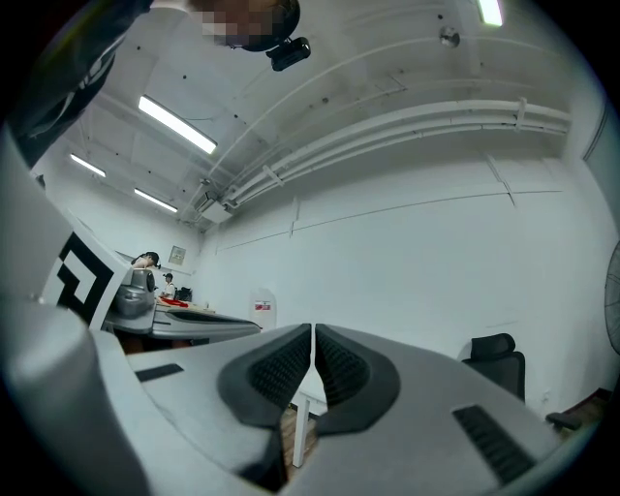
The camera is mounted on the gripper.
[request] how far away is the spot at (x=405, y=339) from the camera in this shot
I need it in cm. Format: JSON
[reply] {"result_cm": 91}
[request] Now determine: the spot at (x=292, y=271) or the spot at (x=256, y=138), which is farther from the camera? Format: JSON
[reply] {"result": "spot at (x=256, y=138)"}
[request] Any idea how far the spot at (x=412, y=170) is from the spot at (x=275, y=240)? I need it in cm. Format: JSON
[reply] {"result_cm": 203}
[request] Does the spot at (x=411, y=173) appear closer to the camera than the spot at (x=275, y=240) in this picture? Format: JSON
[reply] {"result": true}
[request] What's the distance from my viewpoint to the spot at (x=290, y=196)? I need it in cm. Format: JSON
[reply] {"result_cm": 239}
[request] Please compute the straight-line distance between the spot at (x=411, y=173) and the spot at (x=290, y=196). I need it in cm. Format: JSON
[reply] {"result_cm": 182}
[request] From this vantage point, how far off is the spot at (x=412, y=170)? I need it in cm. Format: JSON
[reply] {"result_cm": 133}
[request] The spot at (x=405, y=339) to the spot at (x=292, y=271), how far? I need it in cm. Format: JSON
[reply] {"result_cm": 138}
